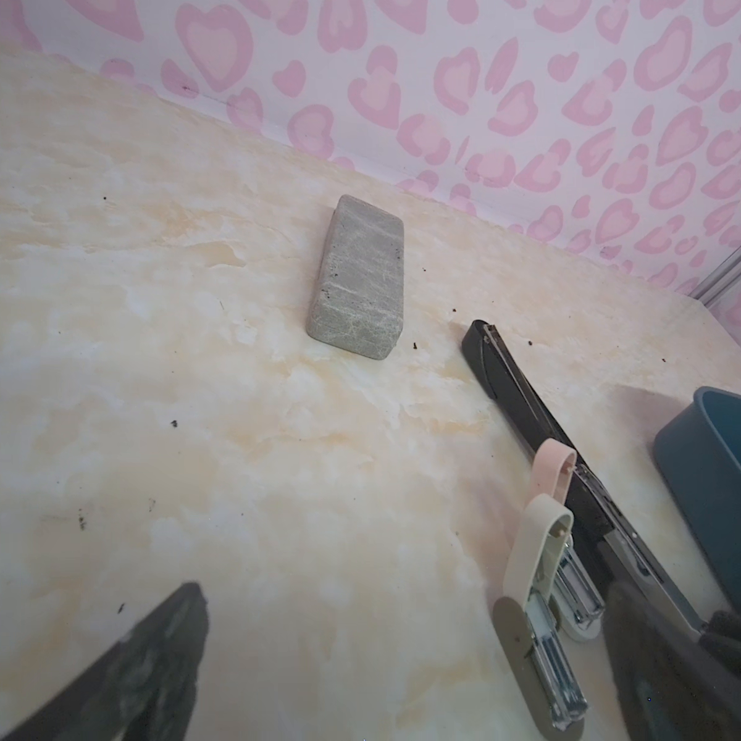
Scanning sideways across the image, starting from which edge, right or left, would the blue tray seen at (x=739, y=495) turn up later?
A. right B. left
B. left
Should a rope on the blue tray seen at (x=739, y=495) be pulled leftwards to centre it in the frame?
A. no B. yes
B. yes
